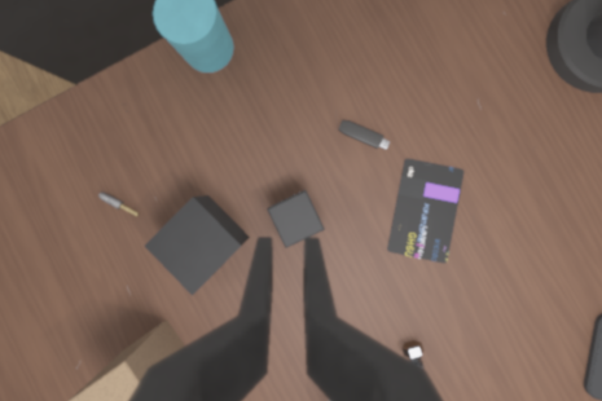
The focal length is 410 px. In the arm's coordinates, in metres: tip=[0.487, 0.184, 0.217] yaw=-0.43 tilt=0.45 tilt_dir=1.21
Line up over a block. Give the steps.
Block: pixel (295, 219)
Going straight down, the gripper lands at: (297, 213)
Offset right in the picture ~ -0.001 m
Offset up in the picture ~ -0.005 m
Picture right, in the arm's axes = (cos(yaw), sin(yaw)) = (cos(-0.43), sin(-0.43)) = (0.909, -0.417)
Picture up, in the arm's axes = (-sin(yaw), cos(yaw)) = (0.417, 0.909)
Move = offset right * picture right + offset up * picture up = -0.001 * (0.909, -0.417) + (-0.005) * (0.417, 0.909) = (-0.003, -0.004) m
New position = tip + move = (0.487, 0.184) + (-0.003, -0.004) = (0.484, 0.180) m
Length of the move = sqrt((-0.003)**2 + (-0.004)**2) = 0.005 m
Lined up before moving (within 0.02 m)? 0.005 < 0.02, so yes
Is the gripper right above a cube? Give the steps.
Cube: pixel (197, 242)
Going straight down, the gripper lands at: (297, 213)
Offset right in the picture ~ -0.077 m
Offset up in the picture ~ -0.022 m
Picture right, in the arm's axes = (cos(yaw), sin(yaw)) = (cos(-0.43), sin(-0.43)) = (0.909, -0.417)
Picture up, in the arm's axes = (-sin(yaw), cos(yaw)) = (0.417, 0.909)
Move = offset right * picture right + offset up * picture up = -0.077 * (0.909, -0.417) + (-0.022) * (0.417, 0.909) = (-0.079, 0.012) m
New position = tip + move = (0.487, 0.184) + (-0.079, 0.012) = (0.408, 0.196) m
Length of the move = sqrt((-0.079)**2 + 0.012**2) = 0.080 m
Lined up (within 0.02 m)? 0.080 >= 0.02, so no
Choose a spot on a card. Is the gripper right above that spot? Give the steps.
Card: pixel (425, 210)
Going straight down, the gripper lands at: (297, 213)
Offset right in the picture ~ 0.115 m
Offset up in the picture ~ 0.002 m
Picture right, in the arm's axes = (cos(yaw), sin(yaw)) = (cos(-0.43), sin(-0.43)) = (0.909, -0.417)
Picture up, in the arm's axes = (-sin(yaw), cos(yaw)) = (0.417, 0.909)
Move = offset right * picture right + offset up * picture up = 0.115 * (0.909, -0.417) + 0.002 * (0.417, 0.909) = (0.105, -0.046) m
New position = tip + move = (0.487, 0.184) + (0.105, -0.046) = (0.592, 0.138) m
Length of the move = sqrt(0.105**2 + (-0.046)**2) = 0.115 m
Lined up (within 0.02 m)? 0.115 >= 0.02, so no
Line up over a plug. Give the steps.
Plug: pixel (363, 135)
Going straight down, the gripper lands at: (297, 213)
Offset right in the picture ~ 0.059 m
Offset up in the picture ~ 0.069 m
Picture right, in the arm's axes = (cos(yaw), sin(yaw)) = (cos(-0.43), sin(-0.43)) = (0.909, -0.417)
Picture up, in the arm's axes = (-sin(yaw), cos(yaw)) = (0.417, 0.909)
Move = offset right * picture right + offset up * picture up = 0.059 * (0.909, -0.417) + 0.069 * (0.417, 0.909) = (0.082, 0.038) m
New position = tip + move = (0.487, 0.184) + (0.082, 0.038) = (0.569, 0.222) m
Length of the move = sqrt(0.082**2 + 0.038**2) = 0.090 m
Lined up before moving (within 0.02 m)? 0.090 >= 0.02, so no
